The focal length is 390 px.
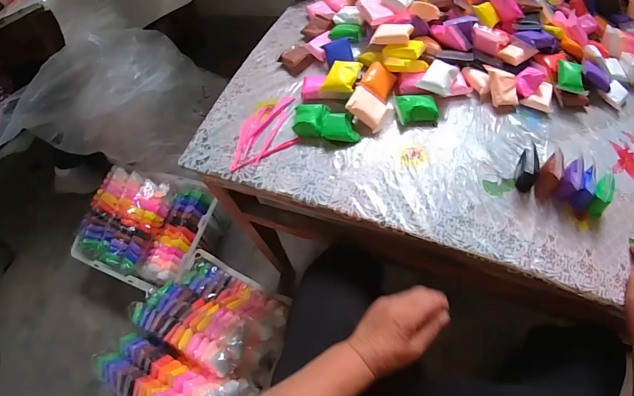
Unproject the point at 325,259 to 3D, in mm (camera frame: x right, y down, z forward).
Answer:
(15, 103, 651)

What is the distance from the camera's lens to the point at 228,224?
1.196 meters

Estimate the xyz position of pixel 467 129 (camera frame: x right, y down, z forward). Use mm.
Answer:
(214, -105, 525)

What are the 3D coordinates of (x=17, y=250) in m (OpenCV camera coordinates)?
(-1.267, 0.147, 1.253)

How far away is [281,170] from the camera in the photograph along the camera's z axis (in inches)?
21.36

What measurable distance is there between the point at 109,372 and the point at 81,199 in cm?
93.8

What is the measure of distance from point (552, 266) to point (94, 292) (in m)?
1.358

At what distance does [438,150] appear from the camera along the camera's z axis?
20.34 inches

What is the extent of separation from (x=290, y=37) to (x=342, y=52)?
6.04 inches

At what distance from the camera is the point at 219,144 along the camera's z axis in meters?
0.586

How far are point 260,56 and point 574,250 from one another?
0.606 m

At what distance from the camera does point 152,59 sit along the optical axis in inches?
42.57

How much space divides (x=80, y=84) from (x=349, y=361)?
1.115m

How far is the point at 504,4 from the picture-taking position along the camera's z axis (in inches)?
21.75

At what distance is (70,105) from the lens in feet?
3.352

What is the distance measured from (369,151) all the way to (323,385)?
12.39 inches

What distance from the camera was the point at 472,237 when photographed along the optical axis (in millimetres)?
450

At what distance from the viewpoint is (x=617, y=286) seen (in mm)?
386
